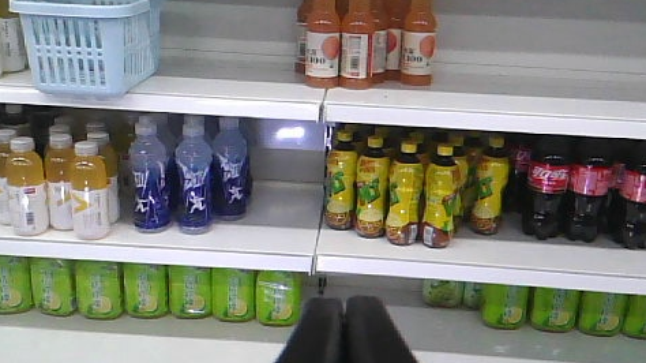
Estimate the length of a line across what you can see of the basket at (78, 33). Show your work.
Physical span ≈ 24.3 cm
Opposite edges: (24, 29), (158, 39)
Apparent span = sqrt((158 - 24)^2 + (39 - 29)^2) = 134 px
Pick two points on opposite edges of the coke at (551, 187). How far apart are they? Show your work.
Physical span ≈ 7.6 cm
Opposite edges: (527, 184), (566, 190)
Apparent span = sqrt((566 - 527)^2 + (190 - 184)^2) = 39 px
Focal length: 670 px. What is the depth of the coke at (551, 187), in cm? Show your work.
Depth = focal length * physical span / apparent span = 670 * 7.6 / 39 = 130.6 cm
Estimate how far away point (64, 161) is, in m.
1.28
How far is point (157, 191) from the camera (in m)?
1.32
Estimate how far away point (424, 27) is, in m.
1.31
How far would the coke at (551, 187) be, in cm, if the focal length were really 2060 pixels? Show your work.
Depth = focal length * physical span / apparent span = 2060 * 7.6 / 39 = 401.4 cm
